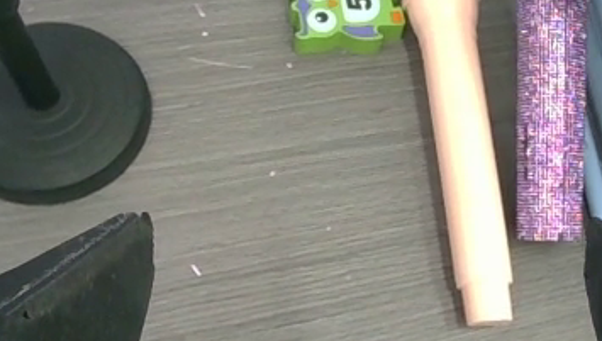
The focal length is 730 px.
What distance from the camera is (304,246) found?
0.41 m

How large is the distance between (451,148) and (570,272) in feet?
0.33

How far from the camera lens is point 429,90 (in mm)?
427

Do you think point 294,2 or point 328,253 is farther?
point 294,2

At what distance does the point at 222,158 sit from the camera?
1.404 ft

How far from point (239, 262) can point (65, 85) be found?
0.14 m

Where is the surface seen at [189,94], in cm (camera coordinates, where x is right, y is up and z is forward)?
(-6.5, 4.6, 44.2)

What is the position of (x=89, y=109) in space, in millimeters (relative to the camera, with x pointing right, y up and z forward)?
(-115, 34, 415)

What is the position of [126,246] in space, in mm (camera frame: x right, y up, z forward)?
(-31, -14, 138)

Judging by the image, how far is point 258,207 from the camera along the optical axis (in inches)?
16.45

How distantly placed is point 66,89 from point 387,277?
205 millimetres

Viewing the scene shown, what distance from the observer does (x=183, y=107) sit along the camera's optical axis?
1.437 ft

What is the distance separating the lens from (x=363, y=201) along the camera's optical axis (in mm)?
424

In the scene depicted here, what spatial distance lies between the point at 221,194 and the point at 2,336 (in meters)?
0.33

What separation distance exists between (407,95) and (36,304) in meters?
0.37

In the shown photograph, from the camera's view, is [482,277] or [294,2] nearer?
[482,277]

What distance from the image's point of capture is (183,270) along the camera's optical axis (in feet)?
1.32

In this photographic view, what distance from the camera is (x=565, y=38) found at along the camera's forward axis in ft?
1.28

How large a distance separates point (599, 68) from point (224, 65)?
0.23 meters

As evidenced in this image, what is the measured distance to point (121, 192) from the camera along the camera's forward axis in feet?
1.37
